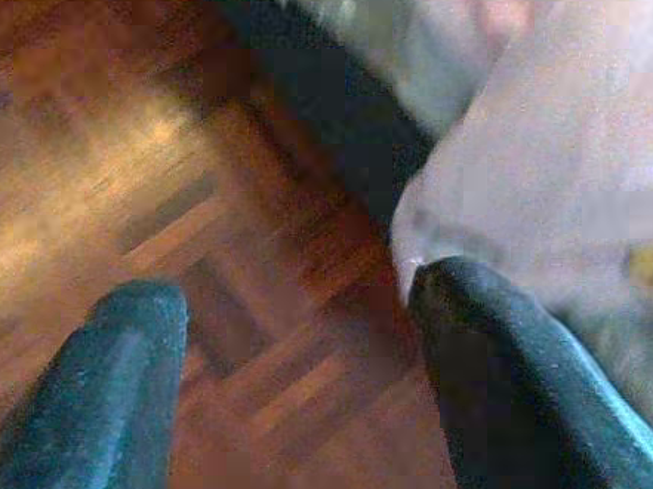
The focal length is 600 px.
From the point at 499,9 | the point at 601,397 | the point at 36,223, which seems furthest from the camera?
the point at 36,223

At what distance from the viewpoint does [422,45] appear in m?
0.47

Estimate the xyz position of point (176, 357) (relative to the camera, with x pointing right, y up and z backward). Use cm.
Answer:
(-2.5, -1.8, -9.4)

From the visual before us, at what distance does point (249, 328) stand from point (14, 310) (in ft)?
0.90

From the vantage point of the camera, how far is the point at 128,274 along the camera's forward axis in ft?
2.25

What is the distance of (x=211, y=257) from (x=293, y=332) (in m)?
0.14

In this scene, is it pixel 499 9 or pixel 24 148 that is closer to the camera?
pixel 499 9

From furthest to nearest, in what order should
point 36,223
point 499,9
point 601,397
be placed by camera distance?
point 36,223 → point 499,9 → point 601,397

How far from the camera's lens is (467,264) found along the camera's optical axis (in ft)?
0.31

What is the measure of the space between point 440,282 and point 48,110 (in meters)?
0.71

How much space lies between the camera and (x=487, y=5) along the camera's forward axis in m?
0.38

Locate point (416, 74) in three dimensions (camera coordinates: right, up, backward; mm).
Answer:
(73, 141, -501)

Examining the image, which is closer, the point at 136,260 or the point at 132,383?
the point at 132,383

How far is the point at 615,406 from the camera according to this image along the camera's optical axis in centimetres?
6.3

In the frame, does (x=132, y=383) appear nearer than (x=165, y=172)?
Yes

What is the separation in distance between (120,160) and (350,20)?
0.33 metres

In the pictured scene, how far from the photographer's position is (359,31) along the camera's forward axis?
1.732 feet

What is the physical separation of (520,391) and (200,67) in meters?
0.75

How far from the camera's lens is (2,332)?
0.64 m

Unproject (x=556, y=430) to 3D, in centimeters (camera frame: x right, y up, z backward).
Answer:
(2.3, -1.9, -6.2)

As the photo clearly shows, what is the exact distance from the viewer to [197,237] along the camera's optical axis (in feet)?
2.34

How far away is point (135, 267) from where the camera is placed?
0.69m
